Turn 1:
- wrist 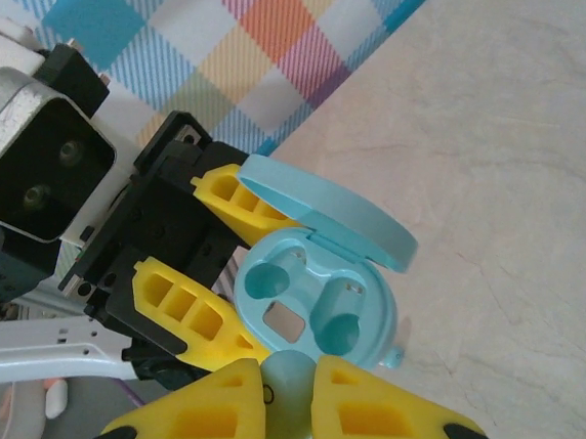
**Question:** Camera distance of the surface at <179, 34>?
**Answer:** The surface at <179, 34> appears at a camera distance of 21.6 inches.

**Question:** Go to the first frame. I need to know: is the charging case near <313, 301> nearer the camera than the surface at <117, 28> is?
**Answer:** yes

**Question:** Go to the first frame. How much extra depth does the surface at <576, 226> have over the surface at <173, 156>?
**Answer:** Compared with the surface at <173, 156>, the surface at <576, 226> is farther from the lens by 7.3 inches.

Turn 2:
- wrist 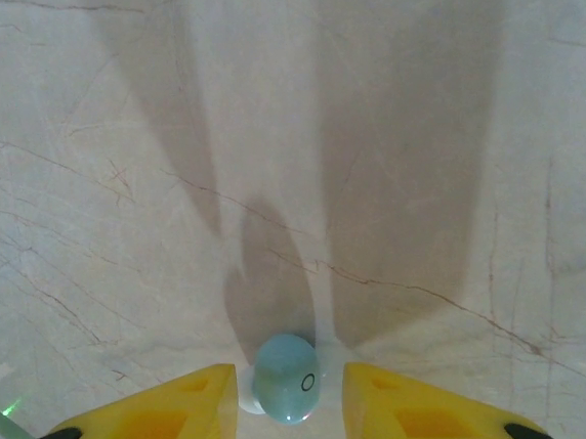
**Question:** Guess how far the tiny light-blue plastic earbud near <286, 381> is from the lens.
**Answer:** The distance from the camera to the tiny light-blue plastic earbud near <286, 381> comes out to 3.5 inches.

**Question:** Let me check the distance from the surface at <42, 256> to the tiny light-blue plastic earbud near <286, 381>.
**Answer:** The segment joining the surface at <42, 256> and the tiny light-blue plastic earbud near <286, 381> has a length of 3.5 inches.

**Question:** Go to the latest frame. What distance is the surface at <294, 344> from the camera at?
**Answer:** Looking through the camera, the surface at <294, 344> is about 3.7 inches away.

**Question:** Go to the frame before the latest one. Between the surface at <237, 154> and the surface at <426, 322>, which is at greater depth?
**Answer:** Depth comparison of the surface at <237, 154> and the surface at <426, 322>: the farther is the surface at <426, 322>.

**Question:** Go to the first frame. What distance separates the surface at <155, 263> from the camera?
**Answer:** The estimated depth of the surface at <155, 263> from the camera is 5.8 inches.

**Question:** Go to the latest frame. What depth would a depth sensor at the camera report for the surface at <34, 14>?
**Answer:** Looking through the camera, the surface at <34, 14> is about 3.7 inches away.

